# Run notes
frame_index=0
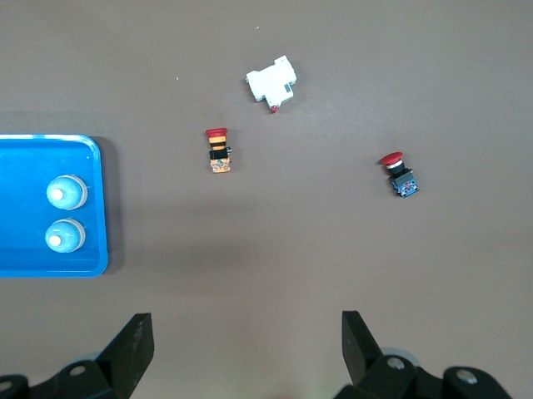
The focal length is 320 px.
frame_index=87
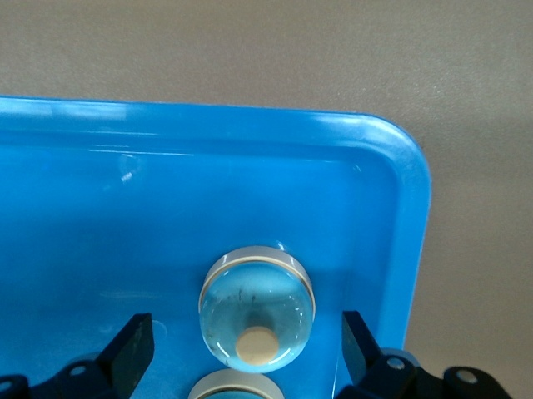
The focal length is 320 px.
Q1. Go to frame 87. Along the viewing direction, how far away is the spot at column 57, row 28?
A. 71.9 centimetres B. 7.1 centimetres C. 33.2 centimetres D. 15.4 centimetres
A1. D

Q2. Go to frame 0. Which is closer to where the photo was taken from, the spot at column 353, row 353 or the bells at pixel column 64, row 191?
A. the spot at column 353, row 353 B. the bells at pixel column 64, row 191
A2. A

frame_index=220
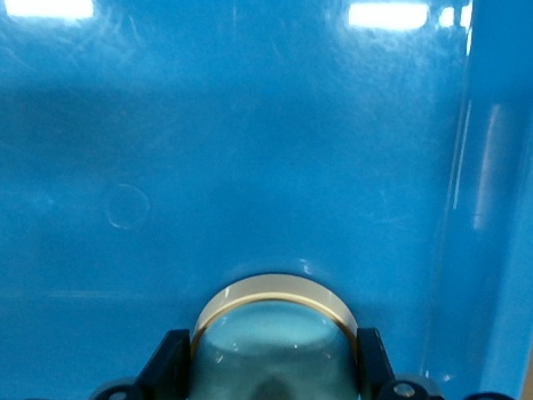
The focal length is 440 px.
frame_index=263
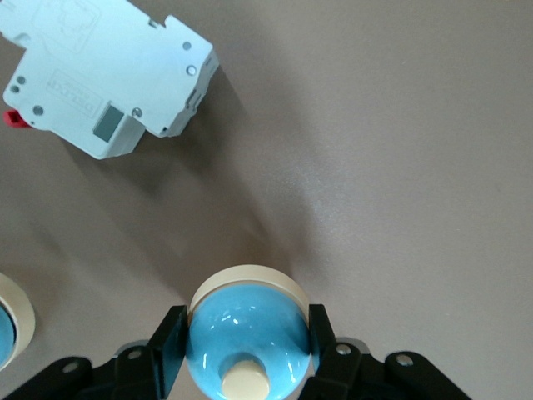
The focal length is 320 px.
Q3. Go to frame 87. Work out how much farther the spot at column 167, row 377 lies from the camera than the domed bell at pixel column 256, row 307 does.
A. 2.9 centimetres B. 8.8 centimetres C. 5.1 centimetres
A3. C

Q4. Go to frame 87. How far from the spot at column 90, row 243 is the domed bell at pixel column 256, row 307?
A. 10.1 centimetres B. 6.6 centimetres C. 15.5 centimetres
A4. A

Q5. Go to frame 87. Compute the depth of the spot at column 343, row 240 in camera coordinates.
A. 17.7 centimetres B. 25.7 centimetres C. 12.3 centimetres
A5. A

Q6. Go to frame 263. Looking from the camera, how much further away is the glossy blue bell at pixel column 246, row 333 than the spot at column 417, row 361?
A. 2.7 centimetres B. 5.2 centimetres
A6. A

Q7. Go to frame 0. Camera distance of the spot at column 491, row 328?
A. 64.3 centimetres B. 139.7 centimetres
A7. A

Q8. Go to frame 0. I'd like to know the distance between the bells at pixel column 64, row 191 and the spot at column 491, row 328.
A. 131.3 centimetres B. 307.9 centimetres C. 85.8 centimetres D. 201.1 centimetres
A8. C

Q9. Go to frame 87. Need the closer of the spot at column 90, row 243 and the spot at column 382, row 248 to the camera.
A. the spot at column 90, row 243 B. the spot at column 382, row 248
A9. B

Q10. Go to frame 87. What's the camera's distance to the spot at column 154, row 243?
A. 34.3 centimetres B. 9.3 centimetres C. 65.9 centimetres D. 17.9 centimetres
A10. D

